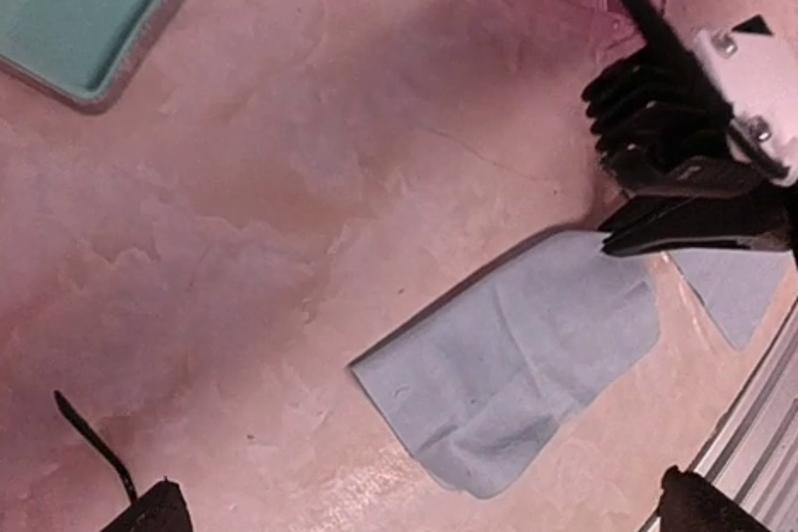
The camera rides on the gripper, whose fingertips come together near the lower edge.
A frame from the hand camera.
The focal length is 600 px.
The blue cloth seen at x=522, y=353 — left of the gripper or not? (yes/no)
no
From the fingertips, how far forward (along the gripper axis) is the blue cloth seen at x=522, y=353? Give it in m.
Estimated 0.124 m.
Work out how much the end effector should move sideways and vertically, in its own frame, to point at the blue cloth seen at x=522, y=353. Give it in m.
Shift 0.040 m to the right and 0.064 m down.
